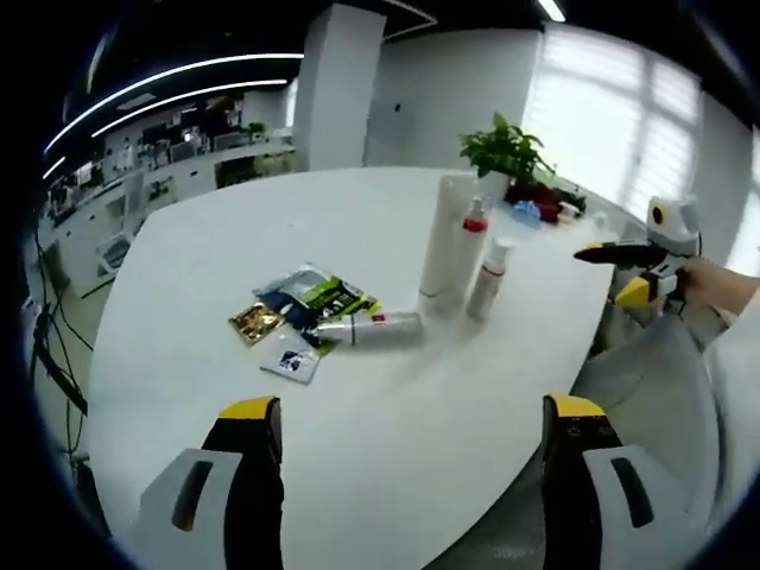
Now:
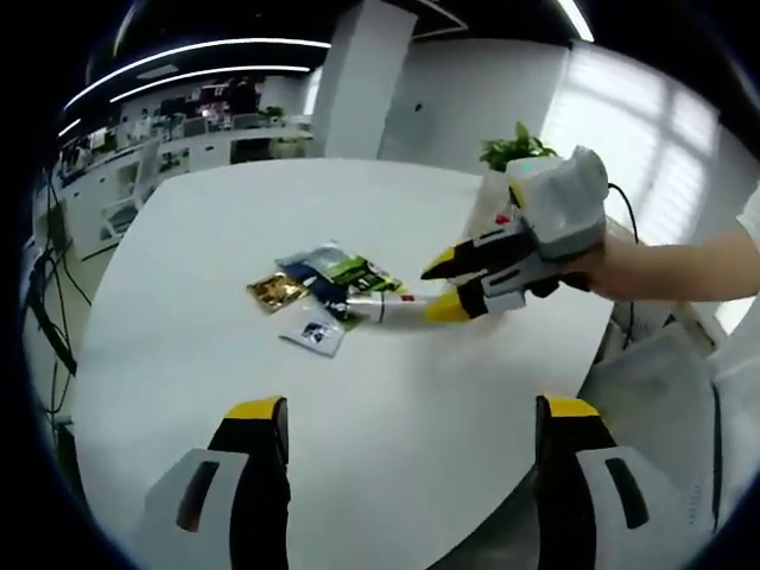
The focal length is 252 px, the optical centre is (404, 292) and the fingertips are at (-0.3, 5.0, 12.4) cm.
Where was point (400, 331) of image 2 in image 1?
[375, 352]
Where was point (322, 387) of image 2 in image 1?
[300, 413]
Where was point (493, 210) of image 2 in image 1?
[455, 216]
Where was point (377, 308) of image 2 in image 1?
[348, 331]
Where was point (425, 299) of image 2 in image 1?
[398, 317]
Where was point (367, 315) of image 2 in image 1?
[340, 339]
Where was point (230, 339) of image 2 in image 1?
[217, 373]
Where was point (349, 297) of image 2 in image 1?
[321, 323]
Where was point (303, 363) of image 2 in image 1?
[282, 392]
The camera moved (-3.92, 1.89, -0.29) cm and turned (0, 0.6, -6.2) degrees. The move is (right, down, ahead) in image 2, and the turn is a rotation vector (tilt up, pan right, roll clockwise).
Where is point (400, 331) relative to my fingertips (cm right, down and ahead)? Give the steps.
In image 1: (375, 352)
Lens distortion: small
Corrected for the turn = (375, 352) rotated by (0, -0.6, 6.2) degrees = (366, 348)
Disparity in x = 366 - 400 = -34 px
Pixels from centre = 366 - 404 = -38 px
Depth = (focal length · move right - pixels from centre · move ahead) / disparity = (252 · (-3.92) - (-38) · (-0.29)) / (-34) = (-987.84 - 11.02) / (-34) = -998.86 / (-34) = 29.4 cm
Right of the camera = (x - centre x) · depth / focal length = (400 - 404) · 29.4 / 252 = -0.5 cm
Down from the camera = (y - centre y) · depth / focal length = (331 - 292) · 29.4 / 252 = 4.5 cm
From the fingertips = (right, down, depth) - fingertips = (-0.5, 4.5, 29.4) - (-0.3, 5.0, 12.4) = (-0.2, -0.5, 17.0) cm
Is that point where the fingertips would close? no
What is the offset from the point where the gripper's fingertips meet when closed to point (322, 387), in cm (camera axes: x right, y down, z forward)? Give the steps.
In image 1: (300, 413)
Lens distortion: too large to triangulate
Depth ≈ 20.7 cm
Right of the camera ≈ -7.4 cm
Down from the camera ≈ 8.6 cm
From the fingertips = (right, down, depth) - fingertips = (-7.4, 8.6, 20.7) - (-0.3, 5.0, 12.4) = (-7.1, 3.6, 8.3) cm
Is that point where the fingertips would close? no
